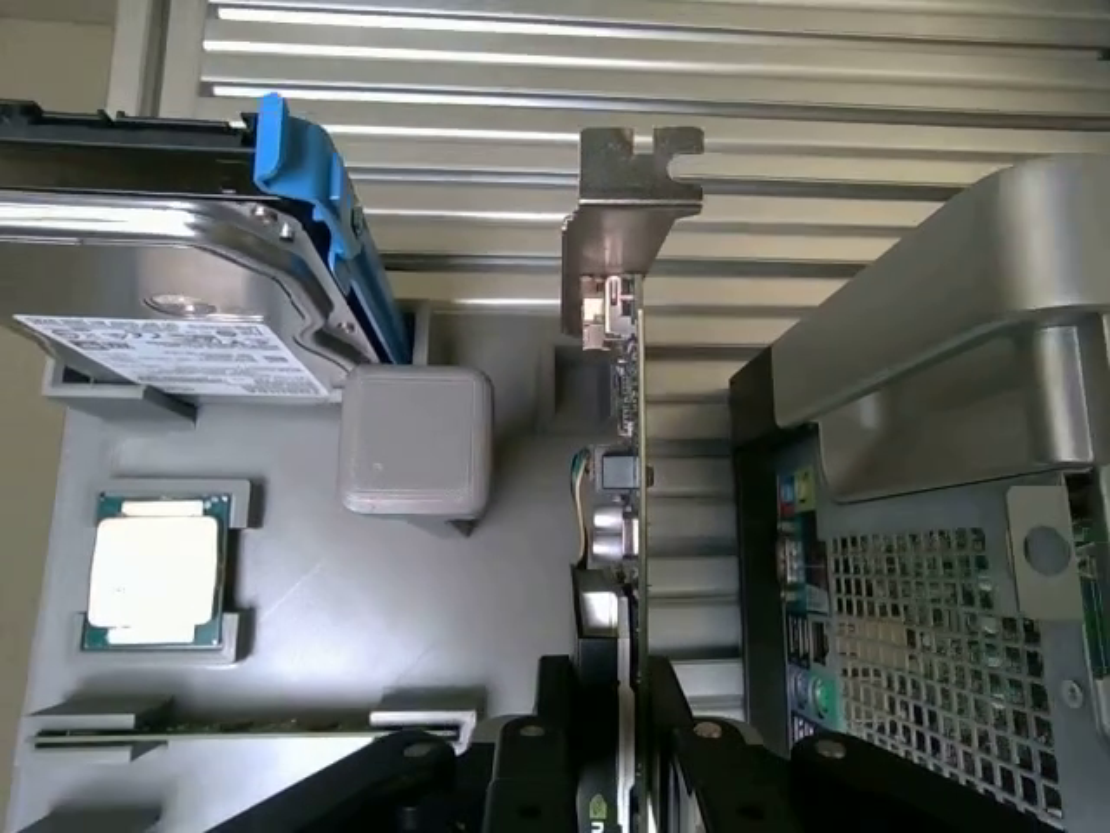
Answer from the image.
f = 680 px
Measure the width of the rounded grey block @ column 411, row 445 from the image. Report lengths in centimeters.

2.9 centimeters.

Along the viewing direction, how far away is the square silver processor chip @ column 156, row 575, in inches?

9.3 inches.

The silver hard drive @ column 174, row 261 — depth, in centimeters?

13.9 centimeters.

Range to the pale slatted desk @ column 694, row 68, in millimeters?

319 millimeters.

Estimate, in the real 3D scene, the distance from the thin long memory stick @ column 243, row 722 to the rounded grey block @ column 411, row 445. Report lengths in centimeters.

17.7 centimeters.

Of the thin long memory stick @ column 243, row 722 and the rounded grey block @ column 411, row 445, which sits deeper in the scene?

The thin long memory stick.

